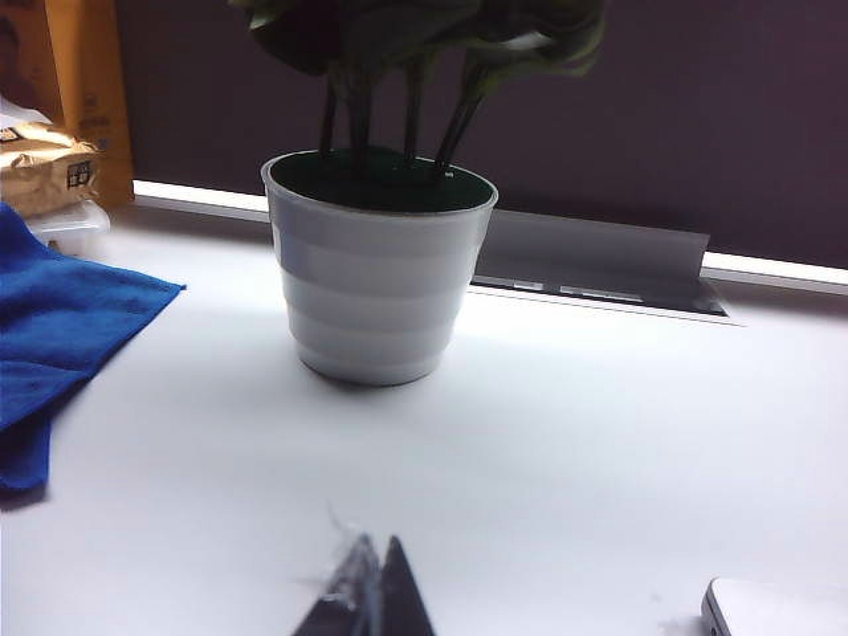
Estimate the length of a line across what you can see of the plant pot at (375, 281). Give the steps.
Physical size ≈ 12.5 cm
Edges: (278, 263), (468, 283)
Size in pixels = √((468 − 278)² + (283 − 263)²) = 191 px
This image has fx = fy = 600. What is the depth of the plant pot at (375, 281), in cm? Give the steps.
Depth = focal length × physical size / size in pixels = 600 × 12.5 / 191 = 39.3 cm
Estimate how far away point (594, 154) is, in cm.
66.4
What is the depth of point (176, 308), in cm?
48.7
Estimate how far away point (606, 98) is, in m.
0.636
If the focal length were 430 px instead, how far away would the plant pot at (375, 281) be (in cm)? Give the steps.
Depth = focal length × physical size / size in pixels = 430 × 12.5 / 191 = 28.1 cm
